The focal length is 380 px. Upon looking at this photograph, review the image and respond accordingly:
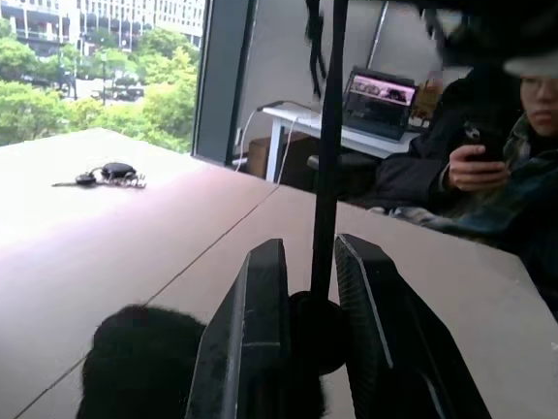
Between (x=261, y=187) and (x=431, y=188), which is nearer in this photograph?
(x=261, y=187)

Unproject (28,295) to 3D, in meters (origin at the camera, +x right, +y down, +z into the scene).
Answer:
(-0.196, 0.067, 0.291)

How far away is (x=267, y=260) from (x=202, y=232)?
363 millimetres

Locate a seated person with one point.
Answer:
(505, 150)

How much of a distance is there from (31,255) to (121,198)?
14.8cm

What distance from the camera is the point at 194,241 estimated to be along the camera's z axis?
1.356 ft

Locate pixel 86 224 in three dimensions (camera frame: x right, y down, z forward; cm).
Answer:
(-20.4, 1.6, 40.0)

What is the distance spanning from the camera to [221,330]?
0.066 m

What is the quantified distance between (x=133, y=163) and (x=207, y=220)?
0.644 feet

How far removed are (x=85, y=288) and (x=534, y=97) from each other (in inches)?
36.15

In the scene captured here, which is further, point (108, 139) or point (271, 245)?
point (108, 139)

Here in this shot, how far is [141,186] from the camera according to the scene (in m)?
0.513

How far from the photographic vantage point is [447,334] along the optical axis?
0.217ft

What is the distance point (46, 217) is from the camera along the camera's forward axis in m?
0.396

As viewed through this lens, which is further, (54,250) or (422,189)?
(422,189)

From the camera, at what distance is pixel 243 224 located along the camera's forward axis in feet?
1.556

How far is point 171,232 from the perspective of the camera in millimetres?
421

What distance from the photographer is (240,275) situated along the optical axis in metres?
0.084
